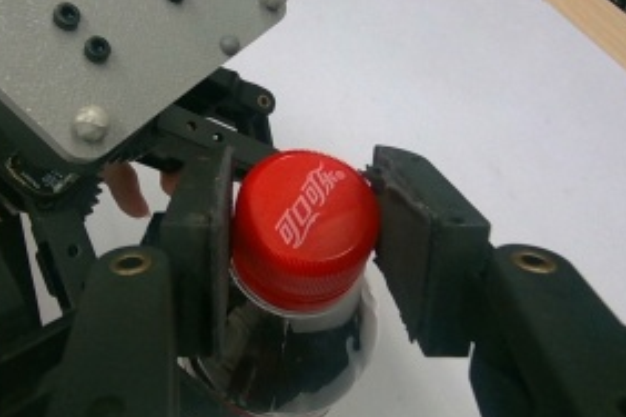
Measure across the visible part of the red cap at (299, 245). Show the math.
Physical size: about 3.2 cm
Edges: (282, 316), (323, 154)
Apparent size = sqrt((323 - 282)^2 + (316 - 154)^2) = 167 px
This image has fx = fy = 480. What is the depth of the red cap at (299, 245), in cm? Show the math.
Distance = focal length * physical size / apparent size = 480 * 3.2 / 167 = 9.2 cm
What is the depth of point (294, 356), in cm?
12.9
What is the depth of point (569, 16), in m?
0.479
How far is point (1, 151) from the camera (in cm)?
11.8
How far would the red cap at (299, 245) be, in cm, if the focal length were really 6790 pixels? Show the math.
Distance = focal length * physical size / apparent size = 6790 * 3.2 / 167 = 130.1 cm
